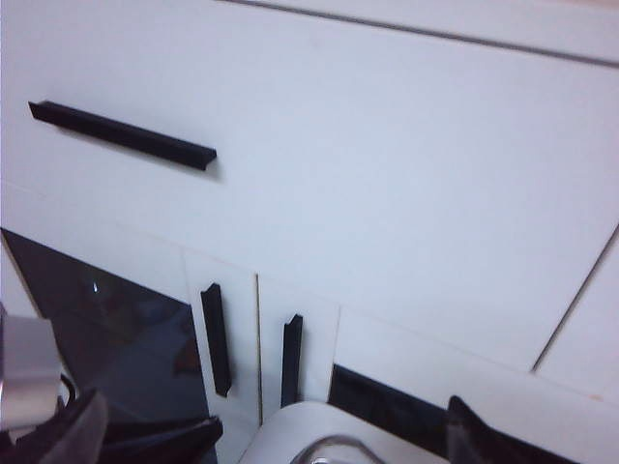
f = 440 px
Where is the black drawer handle near 170,149 left-right relative to the gripper fingers, and how far? Left: 8.6 cm
Depth reading at the black drawer handle near 170,149? 27.8 cm
